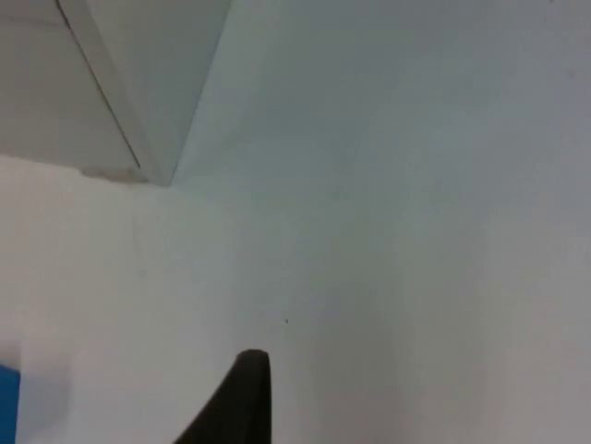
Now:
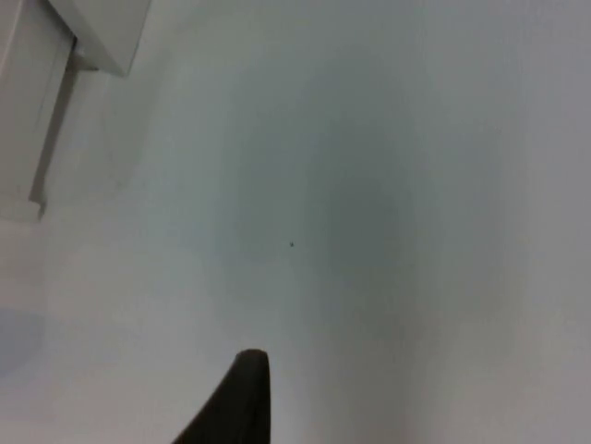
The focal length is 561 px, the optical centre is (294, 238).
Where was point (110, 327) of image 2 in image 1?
[128, 394]
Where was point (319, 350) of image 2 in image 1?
[310, 413]
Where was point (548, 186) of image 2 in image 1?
[499, 274]
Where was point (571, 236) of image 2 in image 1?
[522, 315]
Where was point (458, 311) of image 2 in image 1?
[431, 378]
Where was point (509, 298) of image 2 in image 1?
[473, 367]
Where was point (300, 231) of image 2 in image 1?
[294, 310]
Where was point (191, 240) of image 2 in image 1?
[201, 318]
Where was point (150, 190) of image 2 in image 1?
[168, 277]
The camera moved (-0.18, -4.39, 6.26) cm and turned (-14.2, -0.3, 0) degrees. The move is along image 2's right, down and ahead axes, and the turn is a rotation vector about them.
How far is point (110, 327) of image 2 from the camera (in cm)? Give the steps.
Match in image 1: (128, 394)
Lens distortion: small
Corrected for the turn = (128, 394) rotated by (14.2, 0.3, 0) degrees = (137, 251)
Parallax in y = 251 - 327 = -76 px
Pixels from centre = 251 - 238 = 13 px
Depth = (focal length · move down - pixels from centre · move ahead) / parallax = (561 · (-4.39) - 13 · 6.26) / (-76) = (-2462.79 - 81.38) / (-76) = -2544.17 / (-76) = 33.5 cm
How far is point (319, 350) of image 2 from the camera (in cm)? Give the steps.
Match in image 1: (310, 413)
Lens distortion: small
Corrected for the turn = (310, 413) rotated by (14.2, 0.3, 0) degrees = (312, 269)
Parallax in y = 269 - 350 = -81 px
Pixels from centre = 269 - 238 = 31 px
Depth = (focal length · move down - pixels from centre · move ahead) / parallax = (561 · (-4.39) - 31 · 6.26) / (-81) = (-2462.79 - 194.06) / (-81) = -2656.85 / (-81) = 32.8 cm
